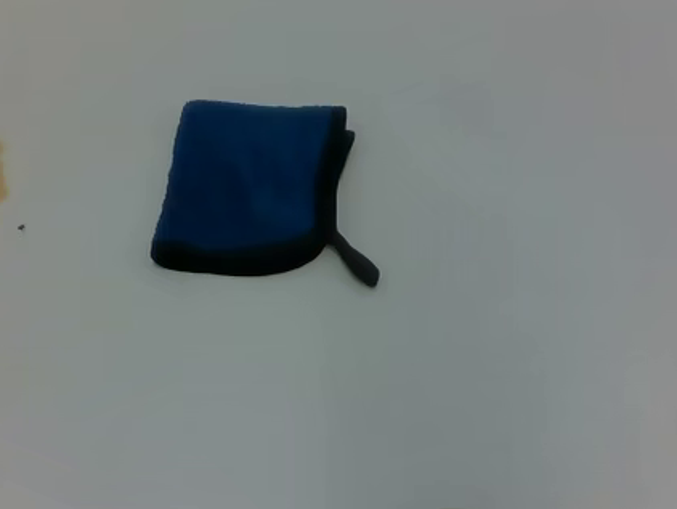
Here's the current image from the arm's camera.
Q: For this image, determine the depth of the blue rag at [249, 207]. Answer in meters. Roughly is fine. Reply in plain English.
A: I'd say 0.58 m.
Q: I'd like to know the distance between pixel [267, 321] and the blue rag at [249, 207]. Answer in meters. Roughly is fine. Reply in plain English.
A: It comes to 0.07 m.
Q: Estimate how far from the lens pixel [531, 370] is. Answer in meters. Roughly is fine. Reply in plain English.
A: 0.53 m or so.
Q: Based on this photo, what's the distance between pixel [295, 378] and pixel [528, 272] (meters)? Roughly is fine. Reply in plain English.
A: Approximately 0.15 m.
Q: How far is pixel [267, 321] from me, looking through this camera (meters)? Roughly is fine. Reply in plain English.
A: Close to 0.55 m.
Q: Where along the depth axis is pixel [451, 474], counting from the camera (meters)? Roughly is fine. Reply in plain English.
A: 0.50 m from the camera.
